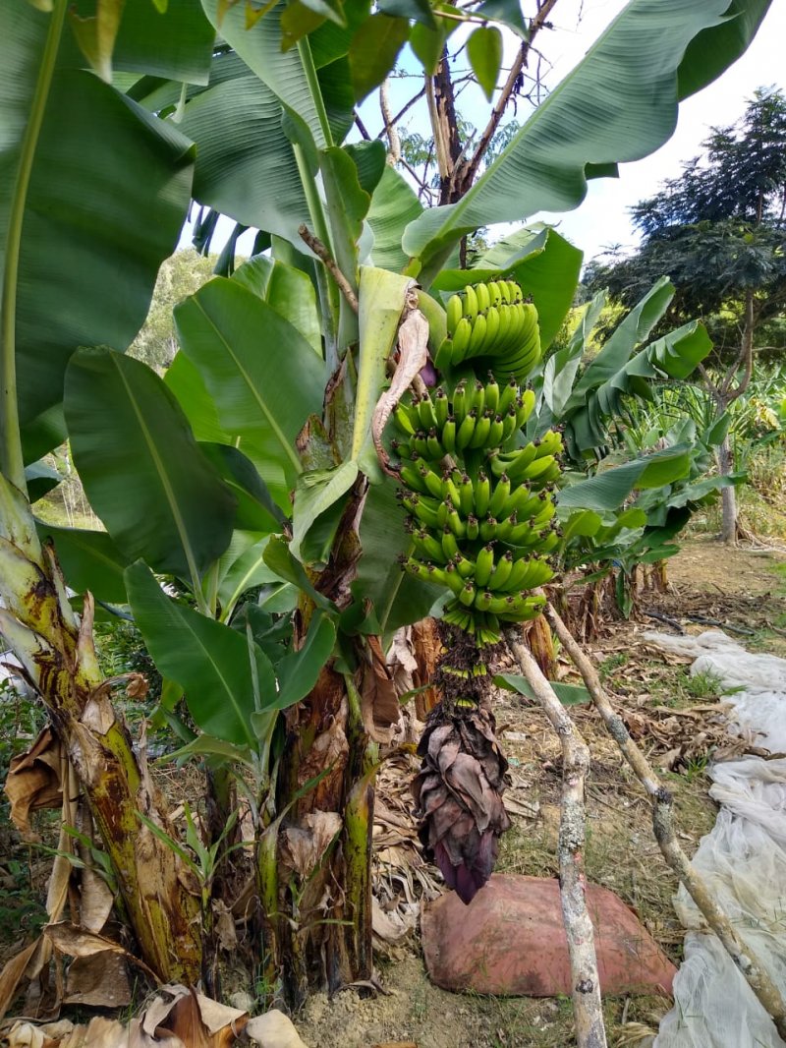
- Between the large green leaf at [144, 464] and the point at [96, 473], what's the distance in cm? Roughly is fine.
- 15 centimetres
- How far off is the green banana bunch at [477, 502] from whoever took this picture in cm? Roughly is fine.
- 190 centimetres
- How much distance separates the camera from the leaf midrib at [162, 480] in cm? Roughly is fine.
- 234 centimetres
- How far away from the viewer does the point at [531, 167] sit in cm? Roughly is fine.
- 221 centimetres
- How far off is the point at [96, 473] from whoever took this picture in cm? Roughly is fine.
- 229 centimetres
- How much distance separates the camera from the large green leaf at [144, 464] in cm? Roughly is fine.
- 232 centimetres
